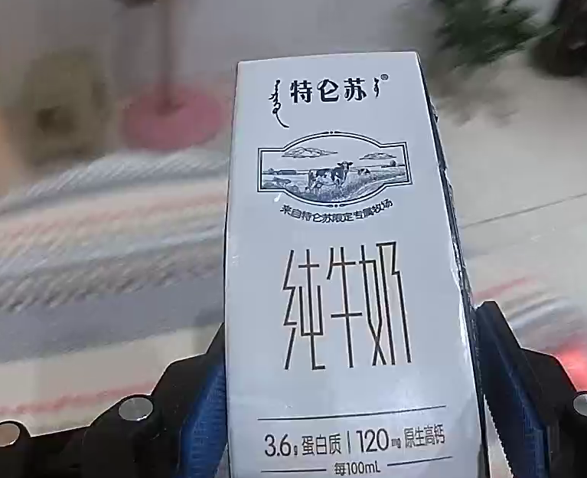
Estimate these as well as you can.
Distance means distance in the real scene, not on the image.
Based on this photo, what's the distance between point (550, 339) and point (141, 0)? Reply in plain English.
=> ~1.25 m
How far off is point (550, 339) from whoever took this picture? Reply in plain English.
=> Depth: 0.30 m.
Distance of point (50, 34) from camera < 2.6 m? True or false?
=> True
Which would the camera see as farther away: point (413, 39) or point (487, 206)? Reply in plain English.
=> point (413, 39)
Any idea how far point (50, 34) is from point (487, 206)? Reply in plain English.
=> They're about 1.64 m apart.
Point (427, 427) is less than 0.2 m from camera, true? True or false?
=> True
